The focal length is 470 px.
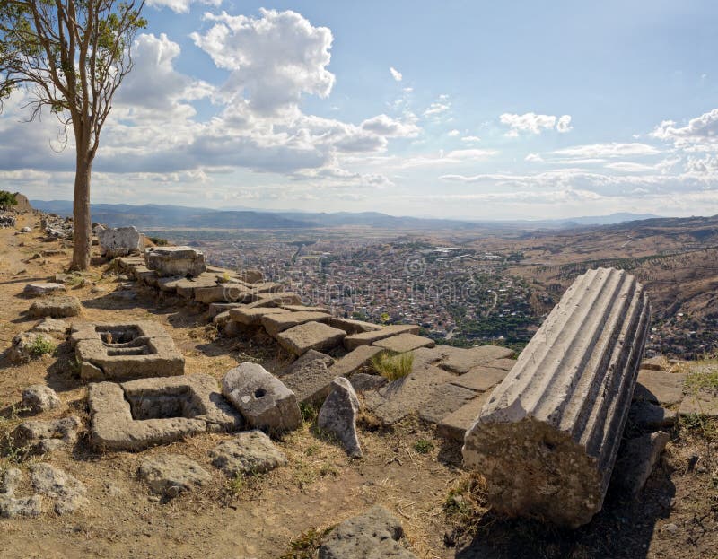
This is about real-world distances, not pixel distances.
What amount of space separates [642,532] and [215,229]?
7878 cm

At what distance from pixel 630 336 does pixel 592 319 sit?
15.5 inches

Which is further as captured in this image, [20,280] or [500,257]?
[500,257]

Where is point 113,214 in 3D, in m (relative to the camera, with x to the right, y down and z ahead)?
(-14.85, -3.91, 28.14)

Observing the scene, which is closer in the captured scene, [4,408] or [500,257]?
[4,408]

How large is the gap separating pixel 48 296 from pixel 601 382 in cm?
969

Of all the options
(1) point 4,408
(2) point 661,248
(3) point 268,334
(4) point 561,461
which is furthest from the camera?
(2) point 661,248

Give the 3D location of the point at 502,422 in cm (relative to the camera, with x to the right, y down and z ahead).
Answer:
(91, 90, 295)

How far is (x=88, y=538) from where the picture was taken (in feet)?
9.07

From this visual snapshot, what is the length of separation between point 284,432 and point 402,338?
256 centimetres

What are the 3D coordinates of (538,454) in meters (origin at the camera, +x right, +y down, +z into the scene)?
(1.12, 1.09, 2.89)

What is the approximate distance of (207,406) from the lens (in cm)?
455

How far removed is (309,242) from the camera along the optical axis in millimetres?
54344

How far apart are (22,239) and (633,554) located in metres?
20.5

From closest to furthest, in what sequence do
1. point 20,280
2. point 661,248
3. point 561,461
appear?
point 561,461, point 20,280, point 661,248

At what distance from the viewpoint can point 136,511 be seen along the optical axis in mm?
3096

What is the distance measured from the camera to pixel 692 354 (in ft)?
24.4

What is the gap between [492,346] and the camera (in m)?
6.52

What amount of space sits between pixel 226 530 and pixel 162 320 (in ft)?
20.2

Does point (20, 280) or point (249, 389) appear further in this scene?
point (20, 280)

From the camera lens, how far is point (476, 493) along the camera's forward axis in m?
3.45

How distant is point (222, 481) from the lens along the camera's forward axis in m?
3.56

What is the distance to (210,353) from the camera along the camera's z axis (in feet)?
22.9
